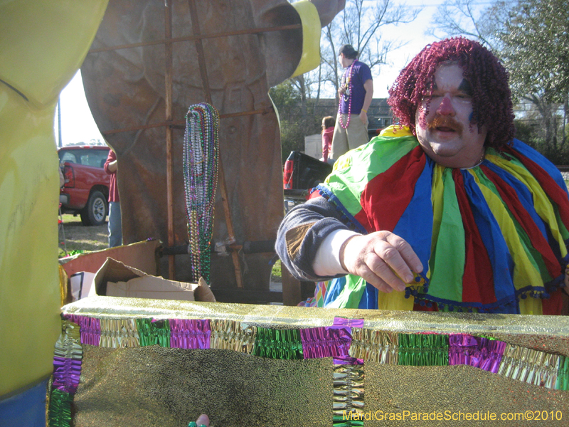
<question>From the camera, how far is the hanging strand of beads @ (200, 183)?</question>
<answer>7.8 feet.</answer>
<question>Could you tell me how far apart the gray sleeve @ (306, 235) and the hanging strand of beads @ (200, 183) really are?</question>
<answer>3.6 feet.</answer>
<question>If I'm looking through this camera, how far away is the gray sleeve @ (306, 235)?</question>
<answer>4.5 feet.</answer>
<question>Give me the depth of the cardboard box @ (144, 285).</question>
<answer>5.9 feet.</answer>
